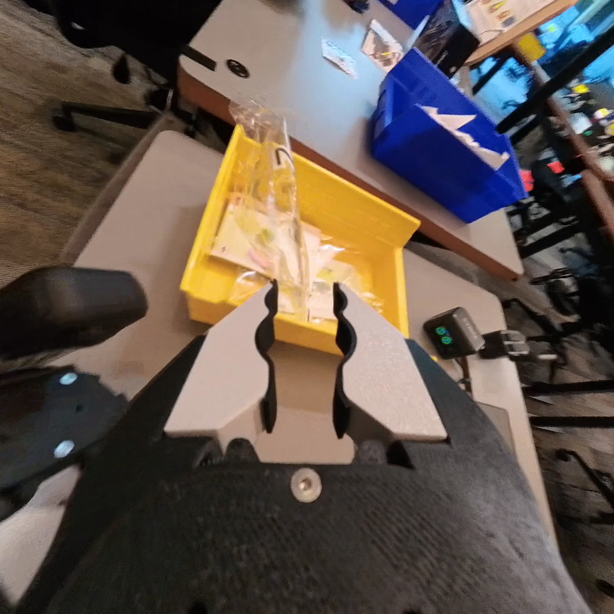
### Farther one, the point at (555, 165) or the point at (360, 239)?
the point at (555, 165)

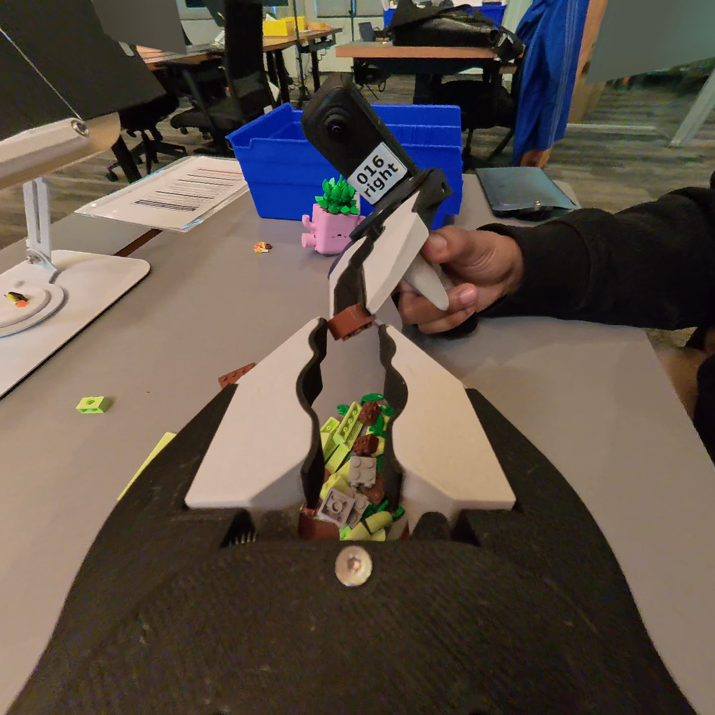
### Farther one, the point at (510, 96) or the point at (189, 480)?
the point at (510, 96)

